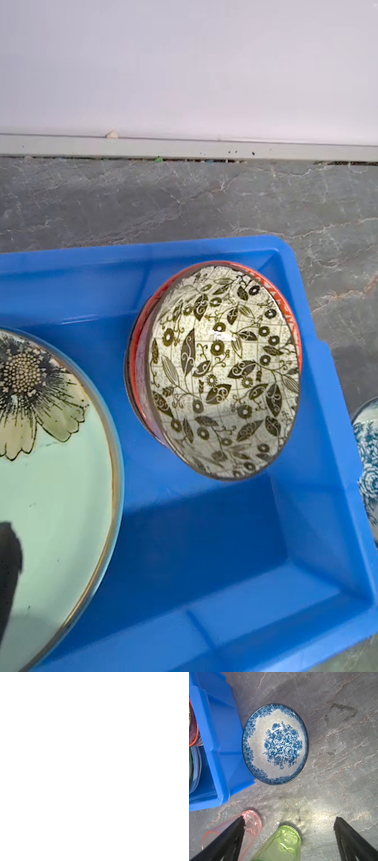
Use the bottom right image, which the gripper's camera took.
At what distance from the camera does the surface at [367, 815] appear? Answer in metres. about 0.17 m
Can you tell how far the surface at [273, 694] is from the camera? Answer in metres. about 0.21 m
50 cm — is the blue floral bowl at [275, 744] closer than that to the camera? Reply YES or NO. YES
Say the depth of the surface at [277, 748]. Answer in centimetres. about 21 cm
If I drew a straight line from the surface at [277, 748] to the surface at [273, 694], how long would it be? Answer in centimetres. about 10 cm
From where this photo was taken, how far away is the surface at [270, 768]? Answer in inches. about 8 in
